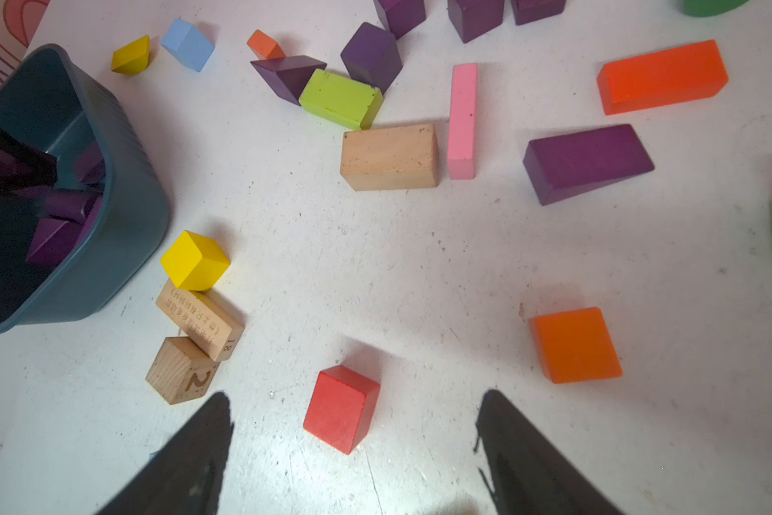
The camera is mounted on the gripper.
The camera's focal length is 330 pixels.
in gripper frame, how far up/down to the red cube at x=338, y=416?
8 cm down

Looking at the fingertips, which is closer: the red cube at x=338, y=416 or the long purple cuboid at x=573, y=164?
the red cube

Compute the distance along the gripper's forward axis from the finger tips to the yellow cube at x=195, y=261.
about 14 cm

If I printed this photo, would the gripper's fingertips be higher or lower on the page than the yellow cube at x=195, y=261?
lower

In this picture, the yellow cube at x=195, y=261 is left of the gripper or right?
left

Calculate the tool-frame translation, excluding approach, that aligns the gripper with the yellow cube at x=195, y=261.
12 cm to the left, 4 cm down

